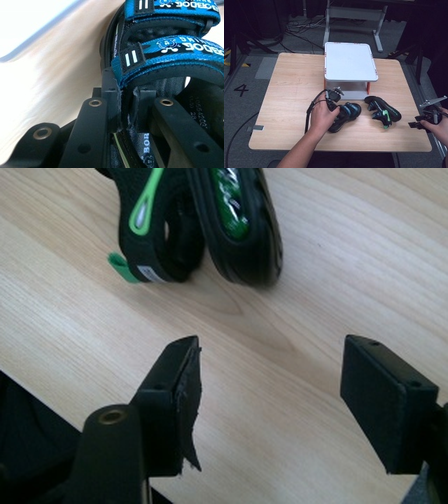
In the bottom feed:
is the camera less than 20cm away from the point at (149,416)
yes
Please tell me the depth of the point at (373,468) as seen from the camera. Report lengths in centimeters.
17.6cm
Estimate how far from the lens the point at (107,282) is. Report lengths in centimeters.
20.7cm
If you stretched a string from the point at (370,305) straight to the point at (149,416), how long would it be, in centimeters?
16.1cm
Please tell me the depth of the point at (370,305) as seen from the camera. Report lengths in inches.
7.3in
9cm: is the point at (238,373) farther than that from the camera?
yes
